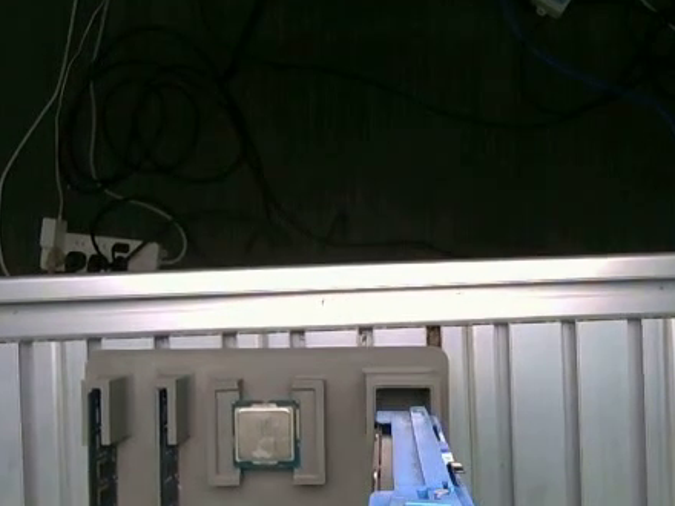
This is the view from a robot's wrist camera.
Which side of the processor chip near x=266, y=427, left or right from the camera's view, is farther from the power strip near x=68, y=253 for a hand to reach in?
right
Suppose wrapping paper unrolled sideways across the frame reached the power strip first and the processor chip near x=266, y=427 second. Which edge, right or left, did it start at?
left
If the two objects were actually the same size, which would look smaller in the image, the processor chip near x=266, y=427 or the power strip?
the power strip
Pushing a blind up over this picture from the bottom, which disappears first: the power strip or the processor chip near x=266, y=427?
the processor chip
